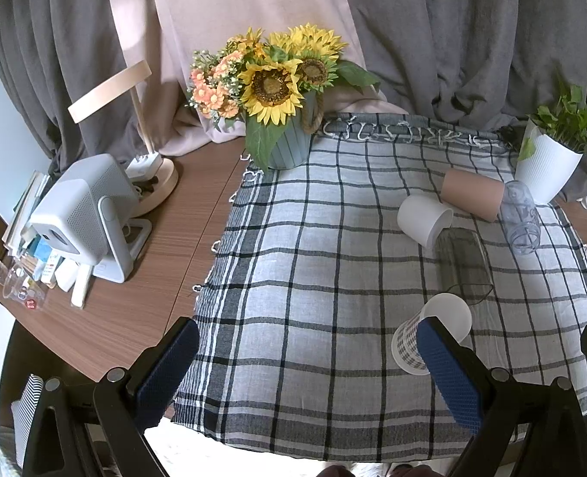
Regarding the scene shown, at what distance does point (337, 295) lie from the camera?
335 millimetres

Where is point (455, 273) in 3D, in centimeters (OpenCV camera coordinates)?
(23.0, 4.9, 32.6)

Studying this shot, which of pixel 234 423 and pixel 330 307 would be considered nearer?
pixel 234 423

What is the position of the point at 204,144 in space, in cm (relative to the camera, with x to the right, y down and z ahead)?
(-23.7, -24.9, 64.4)

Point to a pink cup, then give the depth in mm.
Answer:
[473,199], 354 mm

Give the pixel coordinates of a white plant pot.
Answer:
(546,166)

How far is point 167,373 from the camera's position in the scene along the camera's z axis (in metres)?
0.077

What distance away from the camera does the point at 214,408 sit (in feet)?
0.841

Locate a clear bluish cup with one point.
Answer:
(520, 218)

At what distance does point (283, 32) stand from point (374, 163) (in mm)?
333

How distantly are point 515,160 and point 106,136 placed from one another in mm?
1115

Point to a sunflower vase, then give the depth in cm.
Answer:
(285, 145), 46.5 cm

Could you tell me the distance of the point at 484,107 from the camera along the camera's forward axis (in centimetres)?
40.8

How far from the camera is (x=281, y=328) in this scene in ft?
1.039

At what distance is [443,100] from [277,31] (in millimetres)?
384

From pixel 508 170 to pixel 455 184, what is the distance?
252 millimetres

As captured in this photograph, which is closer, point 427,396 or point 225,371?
point 427,396

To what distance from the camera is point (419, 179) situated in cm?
45.6

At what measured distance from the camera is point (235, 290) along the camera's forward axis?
359 mm

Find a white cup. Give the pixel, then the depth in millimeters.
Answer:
(423, 221), 323 millimeters

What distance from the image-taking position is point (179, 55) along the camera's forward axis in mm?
433

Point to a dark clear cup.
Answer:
(462,262)

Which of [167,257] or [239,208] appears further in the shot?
[239,208]
